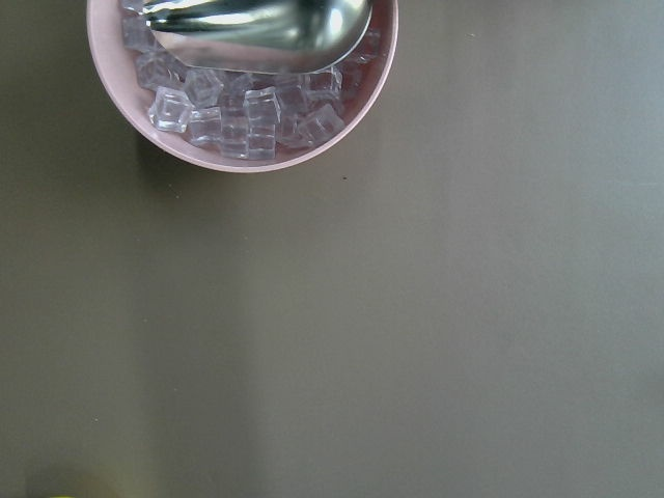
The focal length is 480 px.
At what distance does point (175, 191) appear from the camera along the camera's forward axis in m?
0.401

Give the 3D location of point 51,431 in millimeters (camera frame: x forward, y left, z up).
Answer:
(404, 238, -155)

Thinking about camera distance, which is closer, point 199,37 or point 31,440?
point 199,37

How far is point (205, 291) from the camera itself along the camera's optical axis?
15.95 inches

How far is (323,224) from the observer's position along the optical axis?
407mm

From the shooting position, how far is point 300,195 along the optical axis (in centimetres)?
40.5

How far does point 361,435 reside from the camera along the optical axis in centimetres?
41.4

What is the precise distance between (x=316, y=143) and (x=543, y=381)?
28.4cm

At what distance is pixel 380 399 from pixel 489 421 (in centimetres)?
9.8

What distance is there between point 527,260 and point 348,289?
0.157 m

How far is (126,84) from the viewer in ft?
1.061

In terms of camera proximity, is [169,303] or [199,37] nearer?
[199,37]

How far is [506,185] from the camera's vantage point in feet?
1.350

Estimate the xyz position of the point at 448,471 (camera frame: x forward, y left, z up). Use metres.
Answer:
(0.418, -0.101, -0.196)

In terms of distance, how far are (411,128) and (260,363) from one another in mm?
238

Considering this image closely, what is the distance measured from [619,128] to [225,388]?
1.332 feet

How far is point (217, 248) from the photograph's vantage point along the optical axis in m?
0.404

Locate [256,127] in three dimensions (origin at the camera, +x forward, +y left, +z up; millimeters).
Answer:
(349, 56, 88)

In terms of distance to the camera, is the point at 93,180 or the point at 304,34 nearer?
the point at 304,34

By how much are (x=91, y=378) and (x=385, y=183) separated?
0.977 ft

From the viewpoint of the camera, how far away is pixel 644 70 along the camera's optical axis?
1.352 ft
